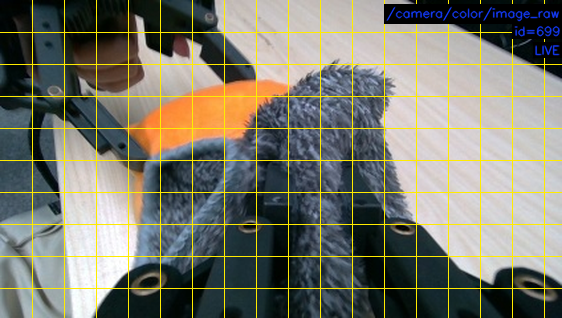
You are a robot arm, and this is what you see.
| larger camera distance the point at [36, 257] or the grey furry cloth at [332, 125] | The point at [36, 257]. |
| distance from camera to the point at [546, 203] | 9.8in. |
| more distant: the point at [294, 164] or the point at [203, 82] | The point at [203, 82]. |
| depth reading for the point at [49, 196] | 39.2in. |
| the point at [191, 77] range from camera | 13.1in. |
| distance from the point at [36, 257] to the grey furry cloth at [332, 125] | 13.1in. |
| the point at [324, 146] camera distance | 3.3in. |
